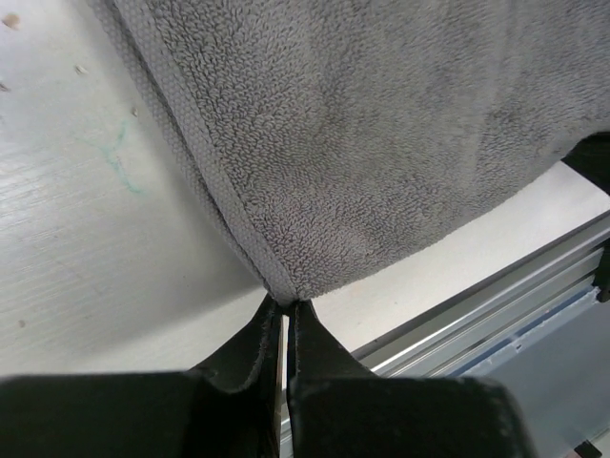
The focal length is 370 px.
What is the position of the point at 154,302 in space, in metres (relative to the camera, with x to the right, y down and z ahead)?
(-0.059, 0.027, 0.140)

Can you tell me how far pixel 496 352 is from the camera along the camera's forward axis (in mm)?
288

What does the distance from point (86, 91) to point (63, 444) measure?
3.81 inches

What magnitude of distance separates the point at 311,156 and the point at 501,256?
0.165m

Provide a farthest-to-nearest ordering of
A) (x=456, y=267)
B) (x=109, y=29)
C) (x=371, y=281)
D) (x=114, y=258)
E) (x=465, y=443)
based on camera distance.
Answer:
(x=456, y=267)
(x=371, y=281)
(x=114, y=258)
(x=109, y=29)
(x=465, y=443)

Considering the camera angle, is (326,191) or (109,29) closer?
(109,29)

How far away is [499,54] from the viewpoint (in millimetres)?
131

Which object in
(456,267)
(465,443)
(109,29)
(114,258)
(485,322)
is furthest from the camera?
(485,322)

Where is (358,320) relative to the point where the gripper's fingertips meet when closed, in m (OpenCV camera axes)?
(0.034, 0.023, 0.051)

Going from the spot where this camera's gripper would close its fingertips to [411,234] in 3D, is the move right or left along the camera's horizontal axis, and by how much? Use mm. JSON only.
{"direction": "right", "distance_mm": 49}

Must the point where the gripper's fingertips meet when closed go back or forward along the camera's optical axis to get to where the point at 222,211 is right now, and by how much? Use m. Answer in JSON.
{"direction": "back", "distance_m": 0.031}

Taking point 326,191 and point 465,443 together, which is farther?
point 326,191

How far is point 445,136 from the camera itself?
138 millimetres

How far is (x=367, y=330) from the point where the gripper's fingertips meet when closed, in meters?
0.078

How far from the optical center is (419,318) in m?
0.225

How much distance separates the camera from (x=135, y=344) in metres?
0.146

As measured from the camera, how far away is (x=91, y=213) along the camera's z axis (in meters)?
0.114

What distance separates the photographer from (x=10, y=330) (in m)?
0.122

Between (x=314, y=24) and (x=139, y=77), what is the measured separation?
0.050 metres

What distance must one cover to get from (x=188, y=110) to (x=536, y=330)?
311 mm

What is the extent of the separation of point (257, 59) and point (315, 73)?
0.018 meters

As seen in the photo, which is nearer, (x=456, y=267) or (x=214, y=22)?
(x=214, y=22)

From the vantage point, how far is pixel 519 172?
0.156 m

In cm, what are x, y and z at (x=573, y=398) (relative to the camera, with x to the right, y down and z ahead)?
(32.5, 20.6, 45.5)

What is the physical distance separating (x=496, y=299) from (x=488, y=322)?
2.3 cm

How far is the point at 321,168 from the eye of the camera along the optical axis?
127 millimetres

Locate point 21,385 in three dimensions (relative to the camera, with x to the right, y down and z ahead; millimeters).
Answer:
(-26, 14, 33)
